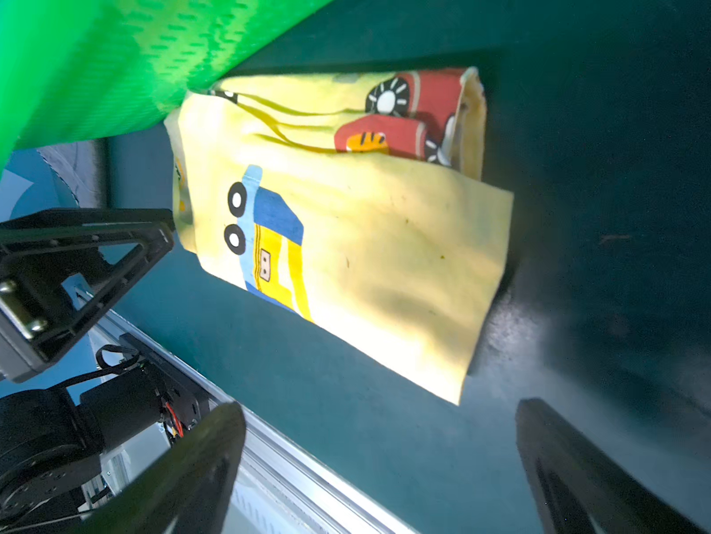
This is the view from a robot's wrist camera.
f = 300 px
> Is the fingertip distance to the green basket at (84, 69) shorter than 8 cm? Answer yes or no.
no
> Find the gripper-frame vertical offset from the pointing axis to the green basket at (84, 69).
up: 9.8 cm
